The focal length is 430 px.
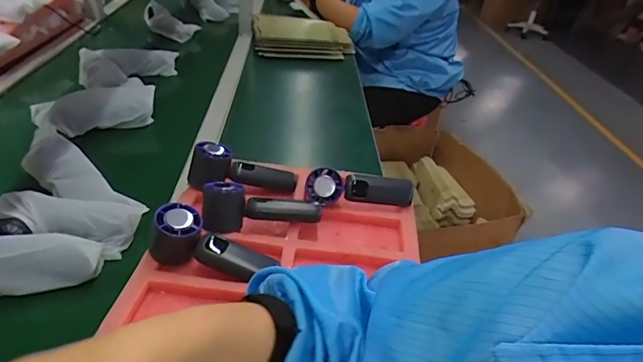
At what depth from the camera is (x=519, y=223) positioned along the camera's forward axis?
3.631 feet

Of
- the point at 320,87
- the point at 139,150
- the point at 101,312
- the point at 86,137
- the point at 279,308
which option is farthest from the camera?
the point at 320,87

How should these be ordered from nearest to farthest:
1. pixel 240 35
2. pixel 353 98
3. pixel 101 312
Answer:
1. pixel 101 312
2. pixel 353 98
3. pixel 240 35

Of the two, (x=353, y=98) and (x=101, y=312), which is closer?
(x=101, y=312)

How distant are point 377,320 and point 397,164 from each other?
1.227 meters

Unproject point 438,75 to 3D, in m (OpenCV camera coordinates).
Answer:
(0.404, -0.364, 1.484)

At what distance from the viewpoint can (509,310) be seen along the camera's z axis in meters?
0.235

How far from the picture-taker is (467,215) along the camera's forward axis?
4.435 feet

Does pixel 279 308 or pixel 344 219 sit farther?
pixel 344 219

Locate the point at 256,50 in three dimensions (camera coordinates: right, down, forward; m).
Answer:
(-0.171, -0.347, 1.139)

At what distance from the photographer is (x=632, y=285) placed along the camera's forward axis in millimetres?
193

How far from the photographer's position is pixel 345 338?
1.107ft

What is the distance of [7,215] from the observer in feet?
1.665

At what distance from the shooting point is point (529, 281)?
0.235 m

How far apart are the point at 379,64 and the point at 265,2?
60.7 cm

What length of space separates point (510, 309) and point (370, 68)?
1310mm

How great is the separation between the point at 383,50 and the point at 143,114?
33.51 inches

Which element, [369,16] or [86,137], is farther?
[369,16]

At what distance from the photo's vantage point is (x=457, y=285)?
284 millimetres

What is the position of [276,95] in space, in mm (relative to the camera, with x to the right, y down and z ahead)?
(-120, -230, 1148)

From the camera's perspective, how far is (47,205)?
0.526m

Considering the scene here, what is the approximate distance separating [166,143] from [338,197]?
452mm

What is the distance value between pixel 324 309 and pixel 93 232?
0.346 meters
